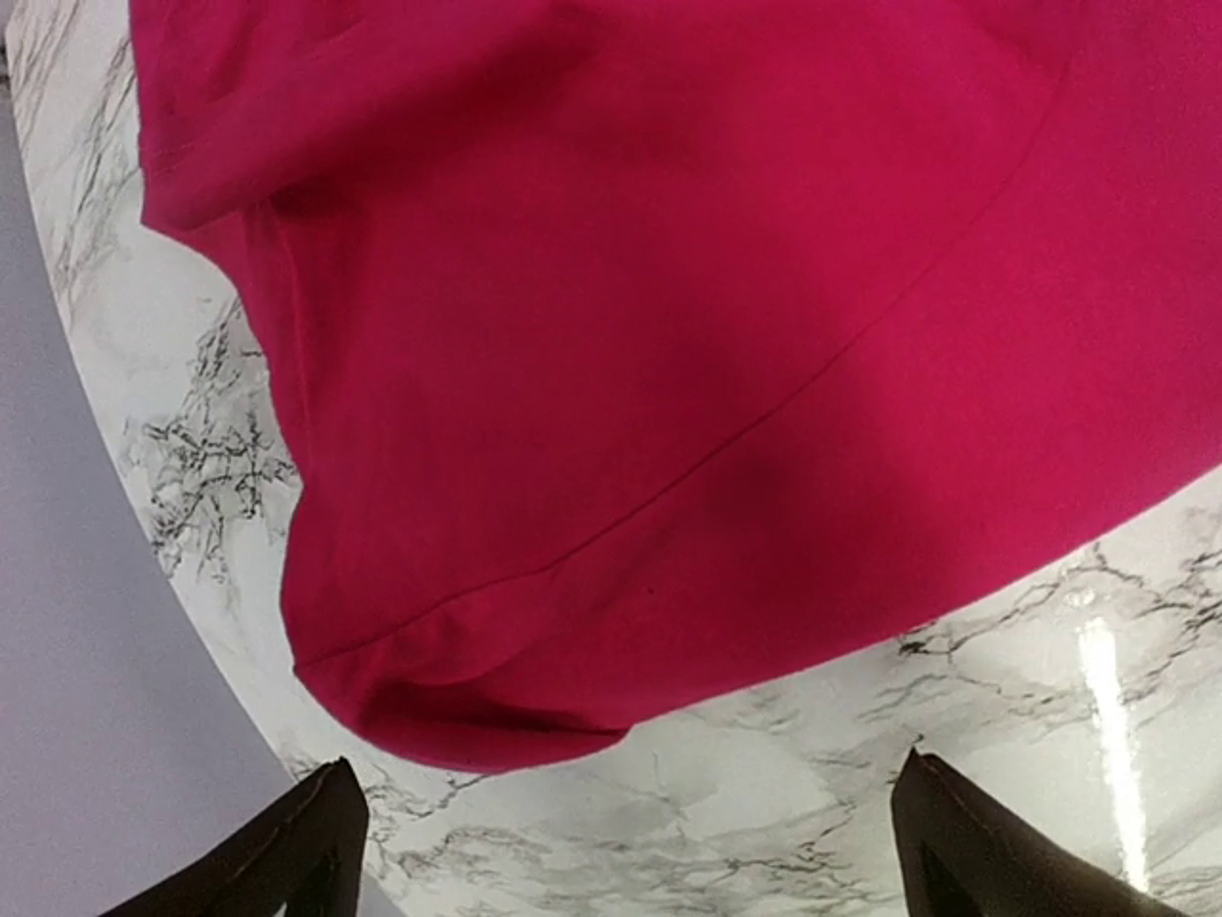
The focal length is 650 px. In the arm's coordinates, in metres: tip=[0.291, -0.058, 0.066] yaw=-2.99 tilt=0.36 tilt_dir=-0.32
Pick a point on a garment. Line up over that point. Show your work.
Garment: pixel (711, 339)
Spot straight below the gripper: (692, 671)
Gap right in the picture ~ 0.001 m
Gap up in the picture ~ 0.069 m
Picture right, in the arm's axes = (cos(yaw), sin(yaw)) = (cos(-2.99), sin(-2.99)) = (-0.989, -0.151)
Picture up, in the arm's axes = (-sin(yaw), cos(yaw)) = (0.151, -0.989)
Move = gap right * picture right + gap up * picture up = 0.001 * (-0.989, -0.151) + 0.069 * (0.151, -0.989) = (0.009, -0.068) m
Goal = tip + move = (0.291, -0.058) + (0.009, -0.068) = (0.300, -0.126) m
Length of the move = sqrt(0.009**2 + (-0.068)**2) = 0.069 m
Lined up to begin with (within 0.02 m)? 0.069 >= 0.02, so no
